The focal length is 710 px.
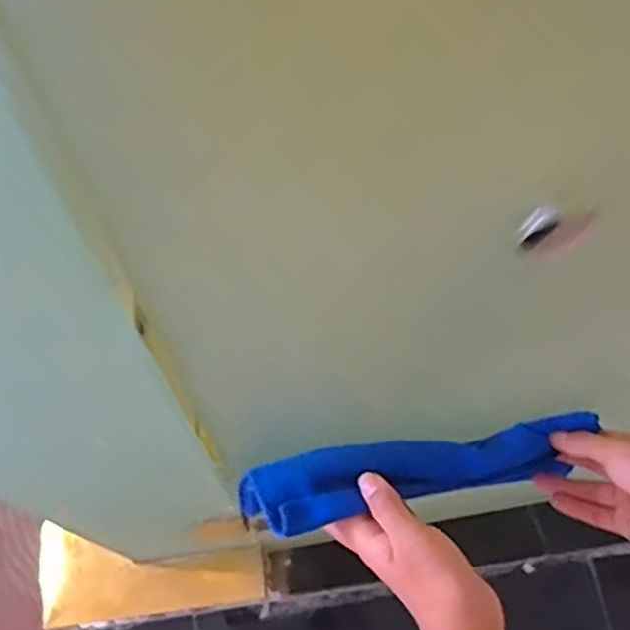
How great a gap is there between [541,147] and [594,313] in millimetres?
134

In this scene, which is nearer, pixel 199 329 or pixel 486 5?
pixel 486 5

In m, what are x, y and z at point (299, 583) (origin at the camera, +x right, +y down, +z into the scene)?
(-0.024, 0.403, 1.057)

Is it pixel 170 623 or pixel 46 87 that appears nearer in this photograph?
pixel 46 87

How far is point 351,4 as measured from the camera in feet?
1.747

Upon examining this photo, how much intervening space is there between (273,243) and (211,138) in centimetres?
10.1

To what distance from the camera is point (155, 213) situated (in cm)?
61.8

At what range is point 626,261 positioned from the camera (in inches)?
20.41

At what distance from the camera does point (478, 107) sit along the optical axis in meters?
0.528

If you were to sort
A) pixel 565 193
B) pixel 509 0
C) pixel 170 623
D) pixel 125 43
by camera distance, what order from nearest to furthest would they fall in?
pixel 509 0 < pixel 565 193 < pixel 125 43 < pixel 170 623

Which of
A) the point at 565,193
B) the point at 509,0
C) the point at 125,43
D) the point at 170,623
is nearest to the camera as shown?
the point at 509,0

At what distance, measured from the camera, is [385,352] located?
61.4 cm

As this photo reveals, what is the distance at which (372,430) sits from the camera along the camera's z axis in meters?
0.614

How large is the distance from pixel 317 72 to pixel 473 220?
0.559 ft

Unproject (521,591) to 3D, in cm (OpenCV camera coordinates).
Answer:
(32.9, 44.1, 111.2)

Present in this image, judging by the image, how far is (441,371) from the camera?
23.75 inches

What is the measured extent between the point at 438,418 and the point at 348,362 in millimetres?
90

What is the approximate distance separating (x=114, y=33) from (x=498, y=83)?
30.7cm

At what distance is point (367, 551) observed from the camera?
18.69 inches

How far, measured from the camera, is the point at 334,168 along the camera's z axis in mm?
595

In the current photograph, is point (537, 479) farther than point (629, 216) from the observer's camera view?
Yes

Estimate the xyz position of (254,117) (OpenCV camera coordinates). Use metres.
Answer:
(-0.050, -0.163, 0.594)

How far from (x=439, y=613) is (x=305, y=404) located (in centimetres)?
23.1
